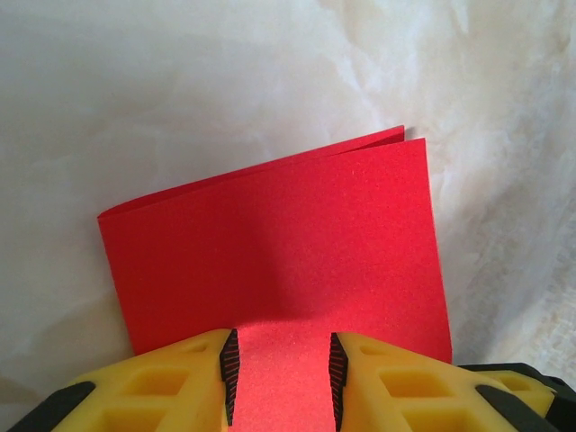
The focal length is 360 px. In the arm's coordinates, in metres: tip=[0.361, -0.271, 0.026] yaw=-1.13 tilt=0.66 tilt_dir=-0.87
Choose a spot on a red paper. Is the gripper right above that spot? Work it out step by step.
Red paper: pixel (294, 249)
Where the gripper would land: (270, 335)
Gap right in the image ≈ 0.008 m
Gap up in the image ≈ 0.024 m
Image right, in the arm's axes = (cos(yaw), sin(yaw)) = (cos(-1.13), sin(-1.13)) = (0.427, -0.904)
Image up, in the arm's axes = (-sin(yaw), cos(yaw)) = (0.904, 0.427)
Move = gap right * image right + gap up * image up = 0.008 * (0.427, -0.904) + 0.024 * (0.904, 0.427) = (0.025, 0.003) m
New position = tip + move = (0.361, -0.271) + (0.025, 0.003) = (0.386, -0.268) m
Distance to move = sqrt(0.025^2 + 0.003^2) = 0.025 m
Lined up (within 0.02 m)? 0.025 >= 0.02, so no
